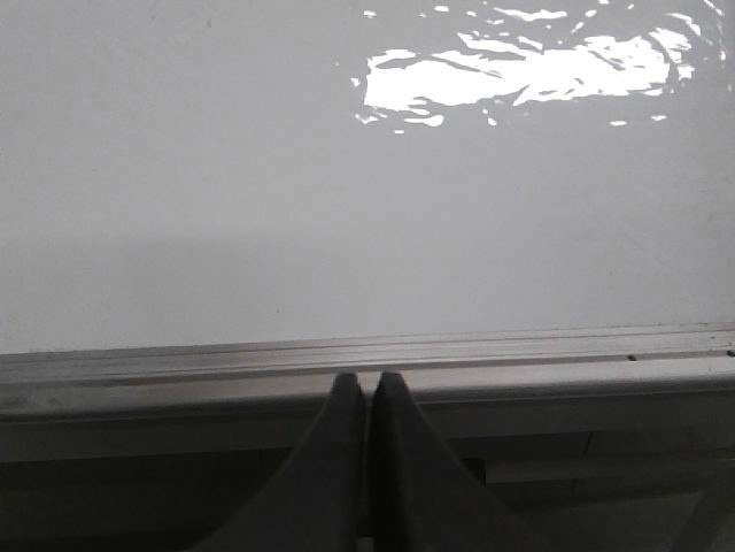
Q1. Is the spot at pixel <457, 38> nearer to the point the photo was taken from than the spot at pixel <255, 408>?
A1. no

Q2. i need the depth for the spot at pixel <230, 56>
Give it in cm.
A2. 20.7 centimetres

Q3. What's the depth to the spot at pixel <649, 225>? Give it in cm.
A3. 20.0 centimetres

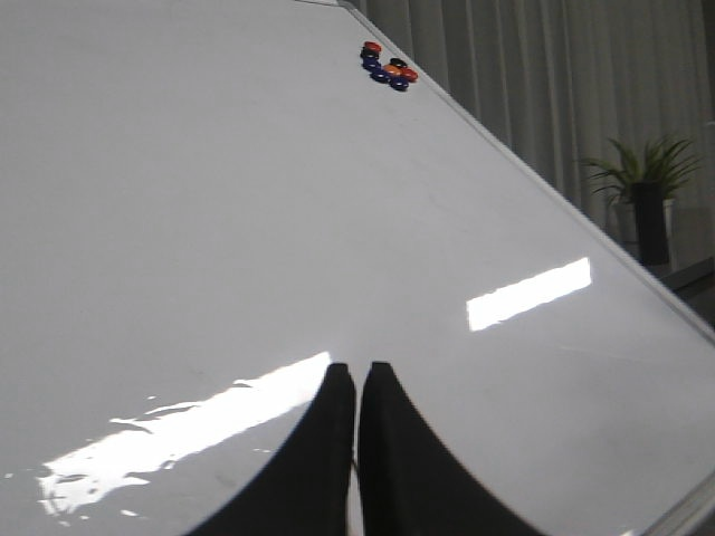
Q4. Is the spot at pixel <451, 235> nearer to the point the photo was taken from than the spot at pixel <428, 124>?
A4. yes

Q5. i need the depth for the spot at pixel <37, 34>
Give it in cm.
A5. 56.6 centimetres

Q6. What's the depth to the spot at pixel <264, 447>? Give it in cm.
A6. 34.3 centimetres

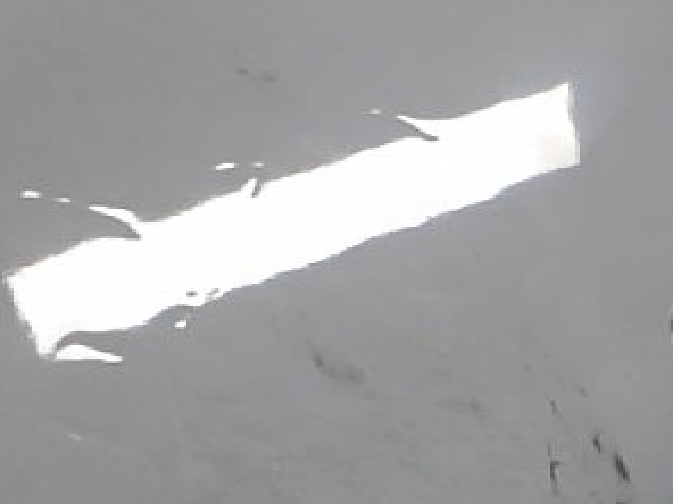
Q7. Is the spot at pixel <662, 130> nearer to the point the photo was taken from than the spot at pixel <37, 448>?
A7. no

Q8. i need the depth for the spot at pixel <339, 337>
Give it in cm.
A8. 24.1 centimetres

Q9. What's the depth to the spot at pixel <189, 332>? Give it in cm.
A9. 23.7 centimetres

